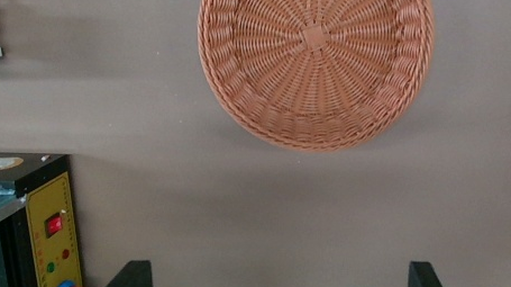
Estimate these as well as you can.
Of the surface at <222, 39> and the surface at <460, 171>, the surface at <222, 39> is higher.
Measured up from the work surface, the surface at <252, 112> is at 3 cm.
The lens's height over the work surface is 60 cm.
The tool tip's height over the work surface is 46 cm.
